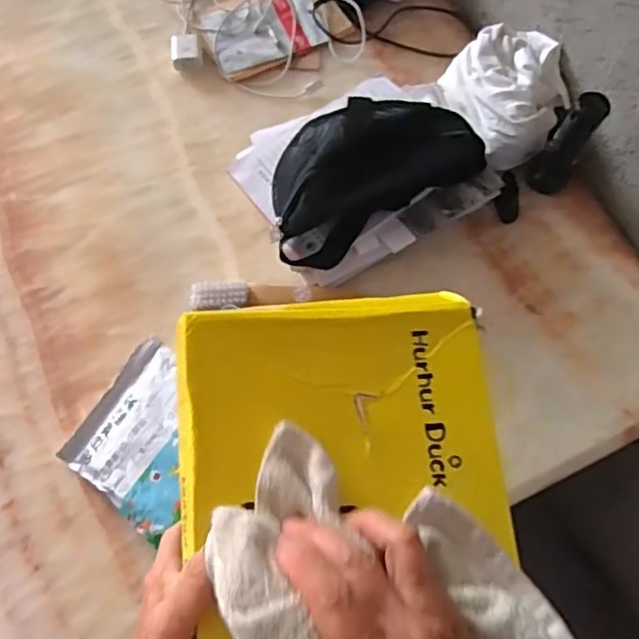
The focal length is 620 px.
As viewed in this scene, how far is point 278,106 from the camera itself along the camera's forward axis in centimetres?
88.3

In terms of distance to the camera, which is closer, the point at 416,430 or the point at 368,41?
the point at 416,430

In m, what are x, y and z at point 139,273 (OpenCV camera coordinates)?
(-0.228, -0.059, 0.779)

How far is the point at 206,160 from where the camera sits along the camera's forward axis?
0.86m

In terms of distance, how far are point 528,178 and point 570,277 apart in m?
0.14

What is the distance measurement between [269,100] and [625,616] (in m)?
1.00

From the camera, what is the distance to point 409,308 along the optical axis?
40.0 cm

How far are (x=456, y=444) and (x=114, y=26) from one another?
0.85 m

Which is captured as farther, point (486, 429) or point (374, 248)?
point (374, 248)

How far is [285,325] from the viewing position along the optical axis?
0.38m

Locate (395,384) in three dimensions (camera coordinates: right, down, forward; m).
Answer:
(0.046, 0.039, 0.383)

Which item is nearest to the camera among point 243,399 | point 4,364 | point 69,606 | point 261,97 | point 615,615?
point 243,399

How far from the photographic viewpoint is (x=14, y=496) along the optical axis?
2.293 ft

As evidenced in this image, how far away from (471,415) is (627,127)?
553 millimetres

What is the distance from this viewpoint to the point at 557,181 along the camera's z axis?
2.668 feet

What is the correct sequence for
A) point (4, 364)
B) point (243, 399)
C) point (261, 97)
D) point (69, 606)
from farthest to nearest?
point (261, 97) → point (4, 364) → point (69, 606) → point (243, 399)

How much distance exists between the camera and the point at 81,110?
90.1 centimetres

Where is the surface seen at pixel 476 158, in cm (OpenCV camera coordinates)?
(19.5, -20.1, 77.2)

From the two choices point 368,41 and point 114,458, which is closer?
point 114,458

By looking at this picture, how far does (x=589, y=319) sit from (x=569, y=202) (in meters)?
0.18

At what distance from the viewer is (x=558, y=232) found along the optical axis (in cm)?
83.5

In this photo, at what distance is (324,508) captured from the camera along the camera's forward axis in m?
0.34

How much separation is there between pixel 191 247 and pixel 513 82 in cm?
46.3
